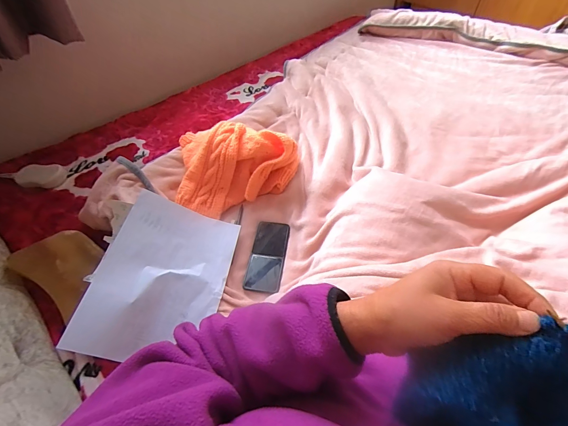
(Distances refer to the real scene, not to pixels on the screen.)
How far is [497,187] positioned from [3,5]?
3.678 ft

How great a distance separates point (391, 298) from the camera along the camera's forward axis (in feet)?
0.758

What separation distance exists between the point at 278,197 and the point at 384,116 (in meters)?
0.422

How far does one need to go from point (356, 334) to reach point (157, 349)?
187 mm

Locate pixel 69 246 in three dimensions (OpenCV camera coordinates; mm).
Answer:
(-430, 67, 608)

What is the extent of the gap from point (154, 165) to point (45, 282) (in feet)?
1.063

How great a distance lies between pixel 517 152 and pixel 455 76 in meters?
0.402

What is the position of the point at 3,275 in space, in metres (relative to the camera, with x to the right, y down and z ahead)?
(-0.525, 0.117, 0.567)

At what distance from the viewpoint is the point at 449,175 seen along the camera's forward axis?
0.749 m

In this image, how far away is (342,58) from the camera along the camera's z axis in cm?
112.2

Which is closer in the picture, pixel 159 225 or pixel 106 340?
pixel 106 340

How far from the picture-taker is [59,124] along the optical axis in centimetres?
105.6

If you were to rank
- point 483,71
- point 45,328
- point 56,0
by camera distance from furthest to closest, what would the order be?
point 483,71, point 56,0, point 45,328

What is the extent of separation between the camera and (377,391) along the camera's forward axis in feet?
0.952

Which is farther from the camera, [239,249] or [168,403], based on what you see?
[239,249]

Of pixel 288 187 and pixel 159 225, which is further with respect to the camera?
pixel 288 187

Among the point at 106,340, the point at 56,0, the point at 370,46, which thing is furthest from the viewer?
the point at 370,46

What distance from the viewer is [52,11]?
2.243 ft

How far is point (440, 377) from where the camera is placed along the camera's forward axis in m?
0.207

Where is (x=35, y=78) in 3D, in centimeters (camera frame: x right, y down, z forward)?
(-66.5, -35.9, 81.0)

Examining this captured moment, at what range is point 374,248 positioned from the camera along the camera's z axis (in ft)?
1.727

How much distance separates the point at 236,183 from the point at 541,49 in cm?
121.8

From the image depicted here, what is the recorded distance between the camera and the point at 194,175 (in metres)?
0.667
